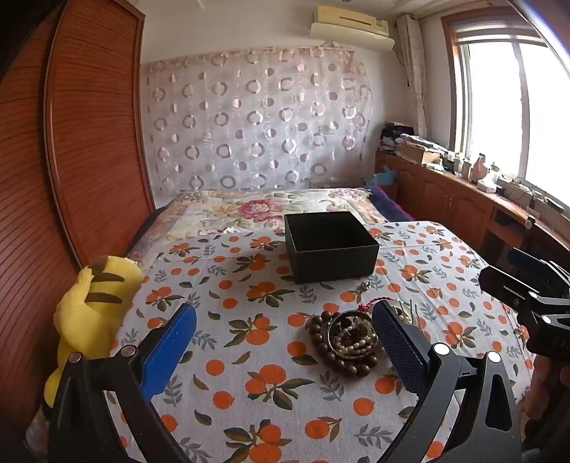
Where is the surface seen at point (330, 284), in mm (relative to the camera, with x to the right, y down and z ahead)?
(68, 63, 317)

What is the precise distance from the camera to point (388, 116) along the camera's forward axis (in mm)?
1925

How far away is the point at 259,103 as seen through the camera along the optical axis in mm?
1770

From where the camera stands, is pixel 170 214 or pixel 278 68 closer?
pixel 170 214

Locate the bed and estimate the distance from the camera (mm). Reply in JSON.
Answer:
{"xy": [271, 356], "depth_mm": 217}

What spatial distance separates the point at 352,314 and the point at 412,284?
14.2 centimetres

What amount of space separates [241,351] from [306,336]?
0.078 meters

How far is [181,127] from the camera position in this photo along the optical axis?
1.761 meters

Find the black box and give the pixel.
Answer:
(330, 246)

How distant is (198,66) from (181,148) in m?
0.874

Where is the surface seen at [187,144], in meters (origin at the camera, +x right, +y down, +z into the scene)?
(-0.958, -0.967, 1.859)

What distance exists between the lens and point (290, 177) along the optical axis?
2.196 m

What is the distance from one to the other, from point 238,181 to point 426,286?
2087 millimetres

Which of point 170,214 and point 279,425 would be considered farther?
point 170,214

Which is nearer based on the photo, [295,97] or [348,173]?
[295,97]

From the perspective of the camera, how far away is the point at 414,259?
1.181ft

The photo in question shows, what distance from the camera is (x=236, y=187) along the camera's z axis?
216.9 cm

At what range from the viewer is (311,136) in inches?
78.57

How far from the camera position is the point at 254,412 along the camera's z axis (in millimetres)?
159
